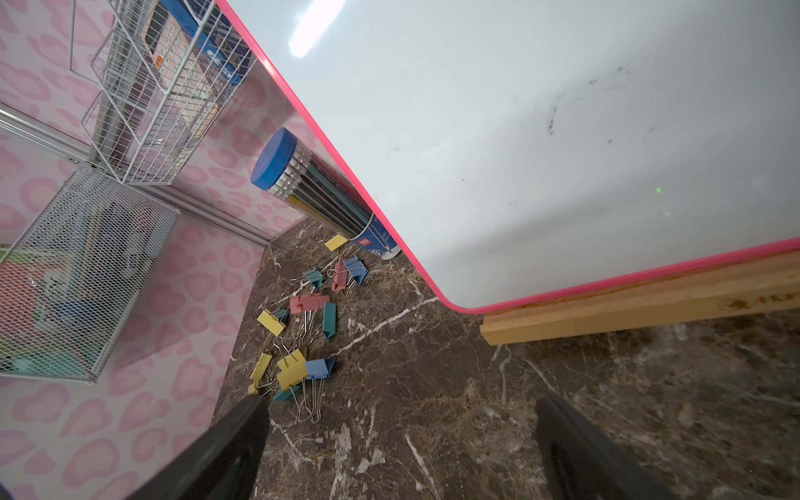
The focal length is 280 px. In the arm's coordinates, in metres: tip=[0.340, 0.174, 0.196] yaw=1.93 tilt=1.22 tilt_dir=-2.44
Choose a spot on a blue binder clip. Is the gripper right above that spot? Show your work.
Blue binder clip: pixel (356, 269)
Where the gripper would land: (565, 442)
Error right in the picture ≈ -0.232 m
Error up in the picture ≈ 0.221 m
Picture right, in the arm's axes = (cos(yaw), sin(yaw)) = (cos(1.93), sin(1.93)) = (-0.352, 0.936)
Picture up, in the arm's axes = (-sin(yaw), cos(yaw)) = (-0.936, -0.352)
Move = error right × picture right + error up × picture up = -0.232 × (-0.352, 0.936) + 0.221 × (-0.936, -0.352) = (-0.125, -0.295) m
New position = tip + move = (0.340, 0.174) + (-0.125, -0.295) = (0.215, -0.121) m
Length of the move = √((-0.125)² + (-0.295)²) = 0.320 m
Lined up (within 0.02 m)? 0.320 ≥ 0.02, so no
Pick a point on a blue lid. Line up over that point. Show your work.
Blue lid: pixel (276, 155)
Where the gripper would land: (565, 442)
Error right in the picture ≈ -0.141 m
Error up in the picture ≈ 0.223 m
Picture right, in the arm's axes = (cos(yaw), sin(yaw)) = (cos(1.93), sin(1.93)) = (-0.352, 0.936)
Picture up, in the arm's axes = (-sin(yaw), cos(yaw)) = (-0.936, -0.352)
Move = error right × picture right + error up × picture up = -0.141 × (-0.352, 0.936) + 0.223 × (-0.936, -0.352) = (-0.159, -0.210) m
New position = tip + move = (0.340, 0.174) + (-0.159, -0.210) = (0.181, -0.036) m
Length of the move = √((-0.159)² + (-0.210)²) = 0.263 m
Lined up before moving (within 0.02 m)? 0.263 ≥ 0.02, so no
